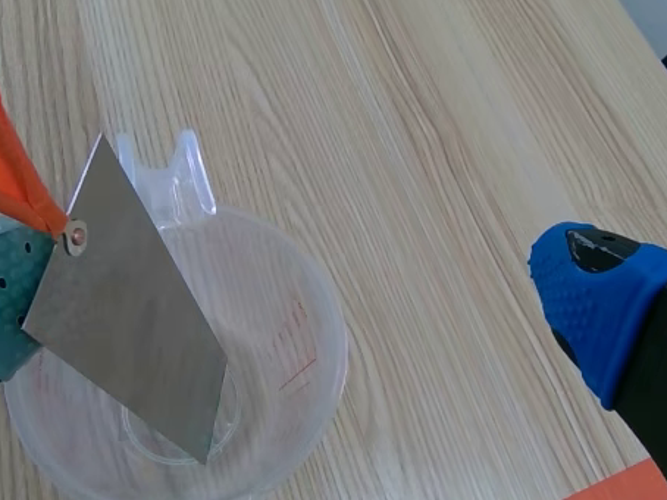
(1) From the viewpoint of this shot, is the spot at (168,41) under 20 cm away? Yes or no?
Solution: no
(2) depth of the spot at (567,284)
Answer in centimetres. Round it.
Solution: 10
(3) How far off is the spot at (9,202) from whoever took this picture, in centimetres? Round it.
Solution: 8
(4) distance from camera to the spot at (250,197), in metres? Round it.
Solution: 0.30
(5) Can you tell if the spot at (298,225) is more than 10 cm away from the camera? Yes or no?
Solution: yes
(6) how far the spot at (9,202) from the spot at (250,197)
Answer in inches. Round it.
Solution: 8
